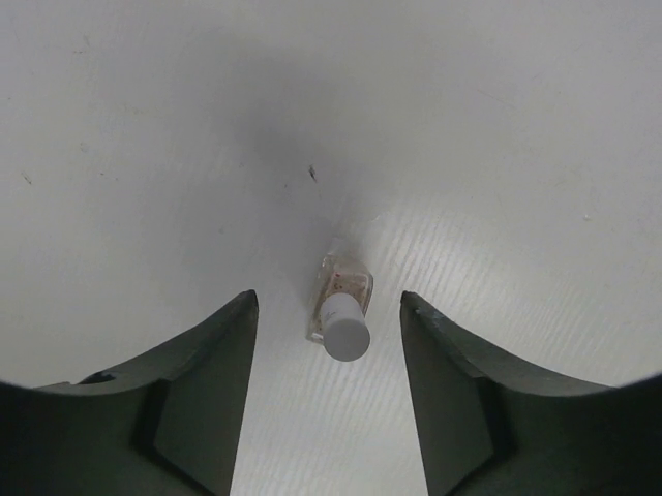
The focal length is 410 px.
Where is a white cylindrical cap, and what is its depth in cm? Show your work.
Position in the image: (345, 336)
Edge pixels: (321, 334), (364, 320)
Span in the image = sqrt((364 - 321)^2 + (334 - 320)^2) = 45 px
True span ≈ 1.5 cm
Distance = focal length * true span / span in the image = 410 * 1.5 / 45 = 13.7 cm
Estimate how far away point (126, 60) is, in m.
0.17
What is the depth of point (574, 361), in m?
0.20
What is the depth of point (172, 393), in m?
0.07
